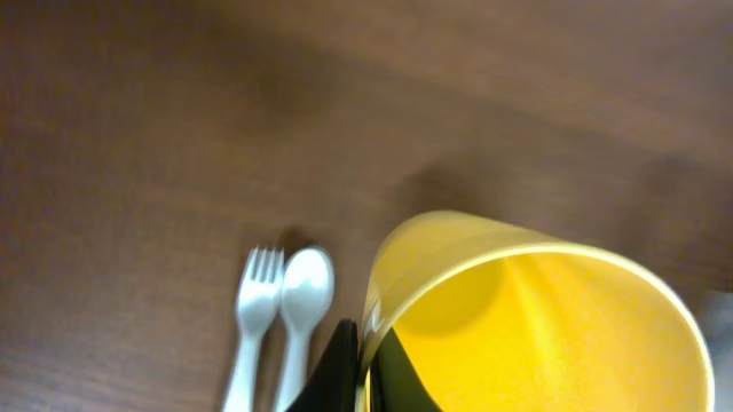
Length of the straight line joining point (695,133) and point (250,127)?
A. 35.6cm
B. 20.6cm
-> A
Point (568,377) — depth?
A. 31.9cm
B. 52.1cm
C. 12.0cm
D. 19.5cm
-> C
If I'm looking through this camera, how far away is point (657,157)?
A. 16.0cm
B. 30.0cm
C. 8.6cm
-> B
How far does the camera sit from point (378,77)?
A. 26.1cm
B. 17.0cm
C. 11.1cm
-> A
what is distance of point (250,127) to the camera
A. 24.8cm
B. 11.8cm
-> A
